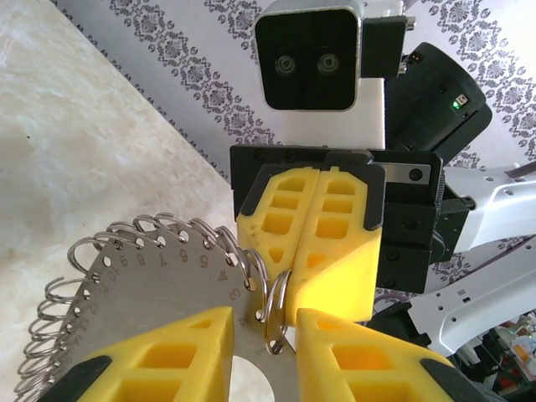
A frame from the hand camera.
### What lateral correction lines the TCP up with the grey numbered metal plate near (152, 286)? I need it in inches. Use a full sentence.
The left/right displacement of the grey numbered metal plate near (152, 286) relative to the tool tip is 1.6 inches left.

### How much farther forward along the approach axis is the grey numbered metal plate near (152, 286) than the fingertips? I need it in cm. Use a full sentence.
Ignoring sideways offset, the grey numbered metal plate near (152, 286) is ahead of the fingertips along the approach axis by 2.3 centimeters.

